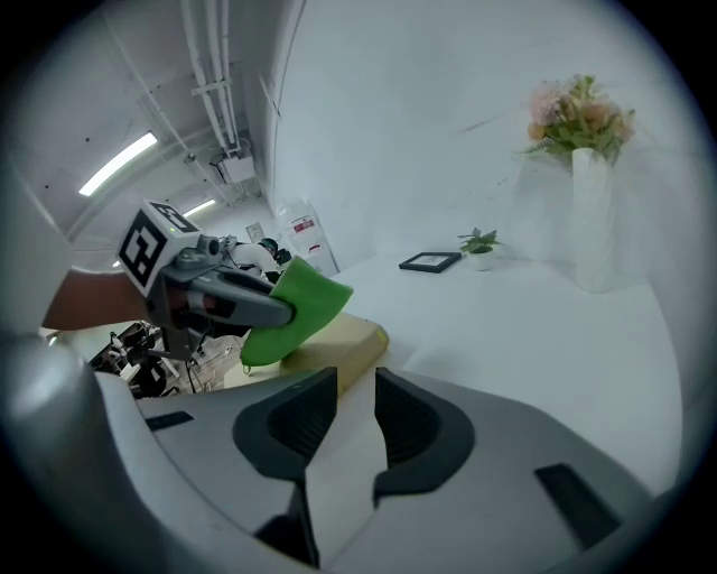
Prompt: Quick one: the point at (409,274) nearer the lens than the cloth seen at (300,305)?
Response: nope

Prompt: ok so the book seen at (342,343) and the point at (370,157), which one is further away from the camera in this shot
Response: the point at (370,157)

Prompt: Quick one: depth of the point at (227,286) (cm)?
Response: 14.1 cm

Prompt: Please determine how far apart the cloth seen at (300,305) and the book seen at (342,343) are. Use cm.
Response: 8.7 cm

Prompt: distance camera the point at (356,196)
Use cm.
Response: 78.7 cm

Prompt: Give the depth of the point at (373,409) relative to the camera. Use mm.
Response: 167 mm

